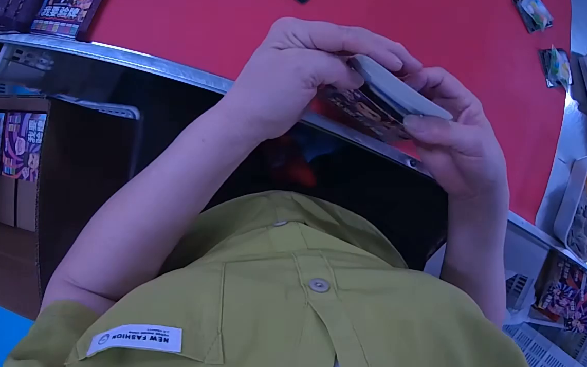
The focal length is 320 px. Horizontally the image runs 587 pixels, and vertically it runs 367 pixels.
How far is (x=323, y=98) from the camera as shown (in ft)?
1.010

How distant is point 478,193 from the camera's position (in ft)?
0.775

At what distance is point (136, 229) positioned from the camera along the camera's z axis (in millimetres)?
209

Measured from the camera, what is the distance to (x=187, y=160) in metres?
0.214

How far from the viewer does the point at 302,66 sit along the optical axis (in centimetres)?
18.5

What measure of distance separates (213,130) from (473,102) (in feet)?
0.663

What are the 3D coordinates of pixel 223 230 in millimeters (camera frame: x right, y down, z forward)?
(-65, 43, 289)

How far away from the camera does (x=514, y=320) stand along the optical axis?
688mm

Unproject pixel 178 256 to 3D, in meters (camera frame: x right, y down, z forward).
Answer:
(-0.107, 0.066, 0.276)

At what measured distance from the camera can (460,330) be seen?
0.172 metres

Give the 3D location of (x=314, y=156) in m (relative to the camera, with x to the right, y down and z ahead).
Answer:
(0.057, -0.075, 0.874)

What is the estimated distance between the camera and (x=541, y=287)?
2.537 ft

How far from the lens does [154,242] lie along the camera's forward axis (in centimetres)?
22.1
